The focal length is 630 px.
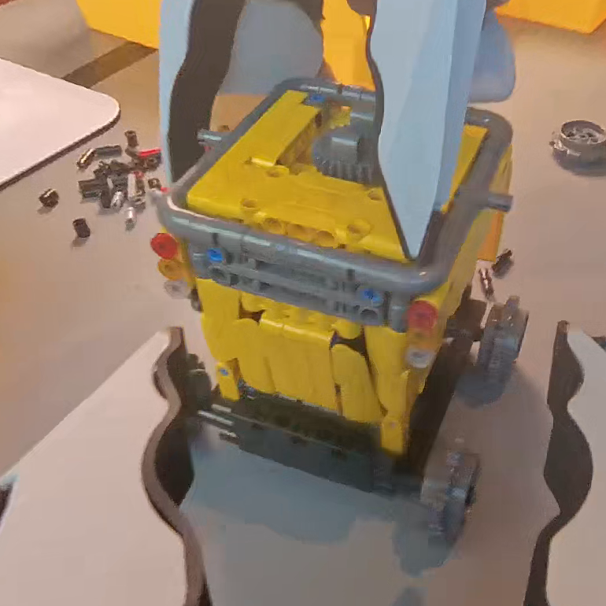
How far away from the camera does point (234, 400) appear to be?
0.768 ft

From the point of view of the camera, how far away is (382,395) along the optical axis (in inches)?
7.72

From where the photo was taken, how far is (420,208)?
160 millimetres

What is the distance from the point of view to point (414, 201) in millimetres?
160

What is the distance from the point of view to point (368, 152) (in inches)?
7.81
